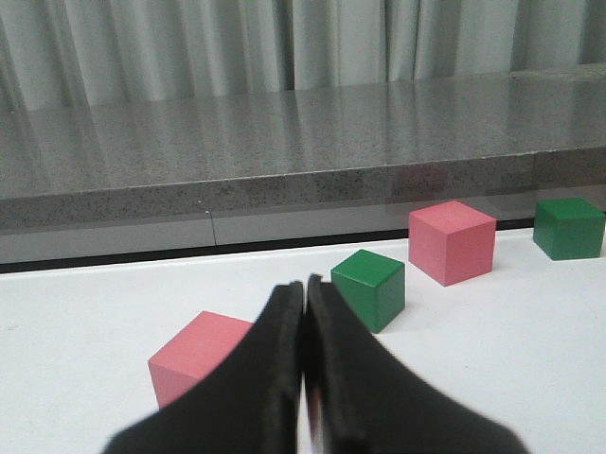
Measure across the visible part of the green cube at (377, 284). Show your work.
Physical size ≈ 6.5 cm
Opposite edges: (354, 254), (398, 313)
Size in pixels = √((398 - 354)² + (313 - 254)²) = 74 px
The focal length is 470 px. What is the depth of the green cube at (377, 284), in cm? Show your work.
Depth = focal length × physical size / size in pixels = 470 × 6.5 / 74 = 41.3 cm
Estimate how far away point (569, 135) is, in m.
0.56
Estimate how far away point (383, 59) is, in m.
1.16
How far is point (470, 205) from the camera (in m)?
0.53
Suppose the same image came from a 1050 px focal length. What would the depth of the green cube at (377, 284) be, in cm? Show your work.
Depth = focal length × physical size / size in pixels = 1050 × 6.5 / 74 = 92.2 cm
